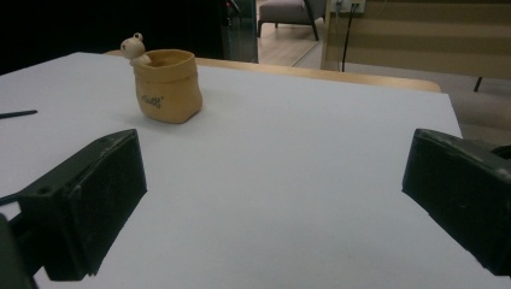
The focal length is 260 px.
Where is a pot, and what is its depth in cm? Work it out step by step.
Location: (164, 88)
Endpoints: (137, 91), (198, 82)
Size in the image = √((198 - 137)² + (91 - 82)²) = 62 px
Physical size ≈ 7.7 cm
Distance from the camera = focal length × physical size / size in the image = 260 × 7.7 / 62 = 32.3 cm
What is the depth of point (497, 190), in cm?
6.1
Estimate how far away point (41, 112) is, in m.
0.390
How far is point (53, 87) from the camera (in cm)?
47.1
